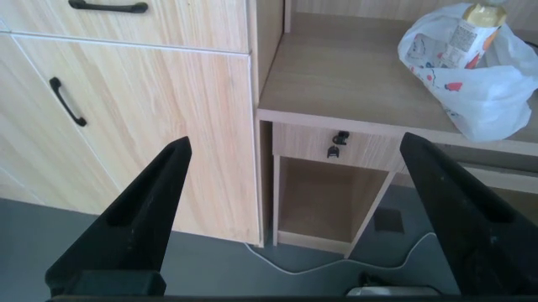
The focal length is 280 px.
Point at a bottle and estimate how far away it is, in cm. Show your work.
Position in the image: (482, 20)
Endpoints: (458, 24), (491, 43)
Size in the image = √((491 − 458)² + (43 − 24)²) = 38 px
Real size ≈ 7.1 cm
Depth = focal length × real size ÷ size in the image = 280 × 7.1 ÷ 38 = 52.3 cm
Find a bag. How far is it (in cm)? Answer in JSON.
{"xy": [482, 95], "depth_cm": 43.2}
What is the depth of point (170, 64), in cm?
47.0
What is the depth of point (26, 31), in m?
0.47
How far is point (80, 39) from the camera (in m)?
0.46
